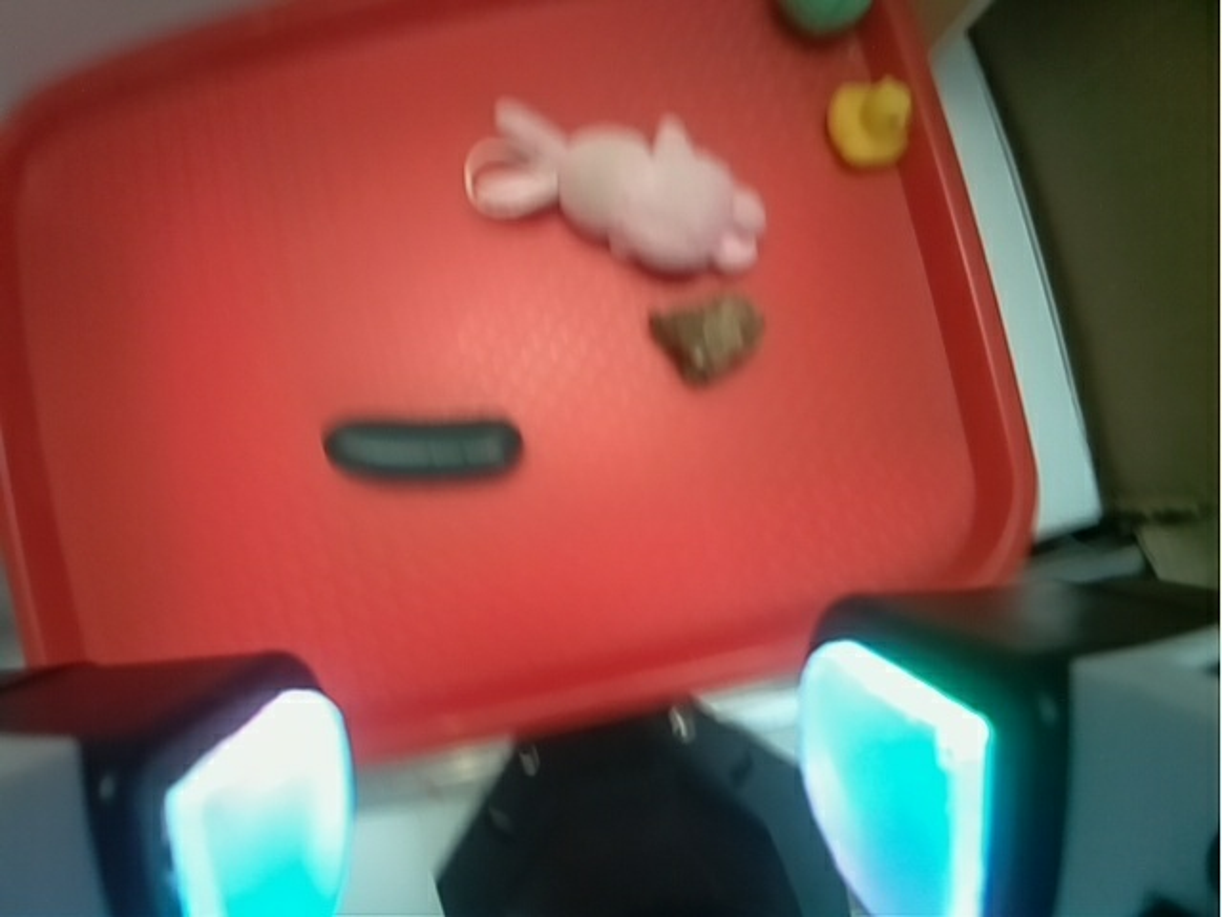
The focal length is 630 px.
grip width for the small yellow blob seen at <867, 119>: 3.1 centimetres
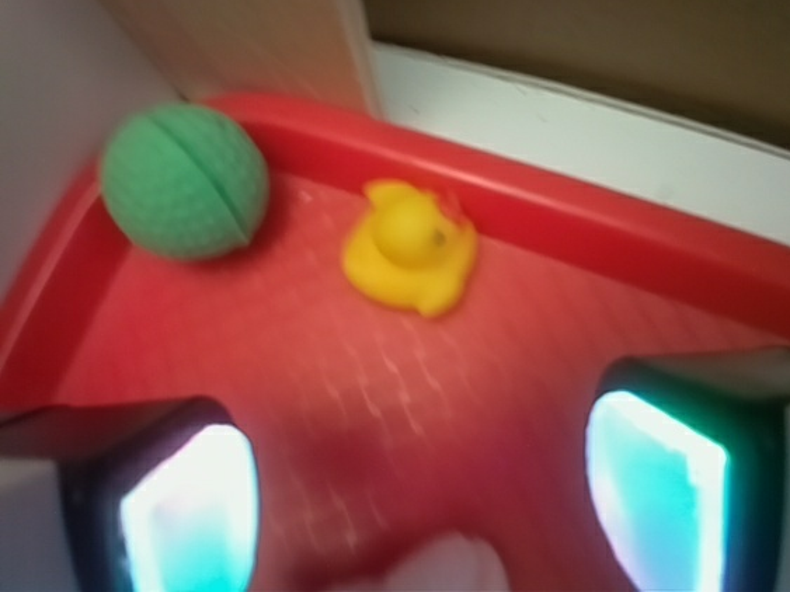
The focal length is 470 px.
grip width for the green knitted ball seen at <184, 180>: 4.0 centimetres
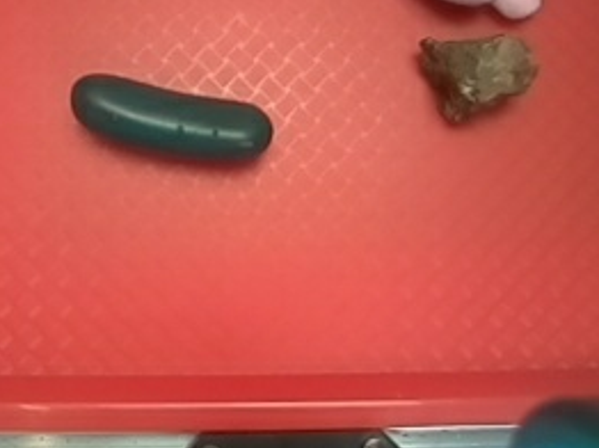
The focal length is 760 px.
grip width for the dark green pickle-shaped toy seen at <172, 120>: 2.3 centimetres
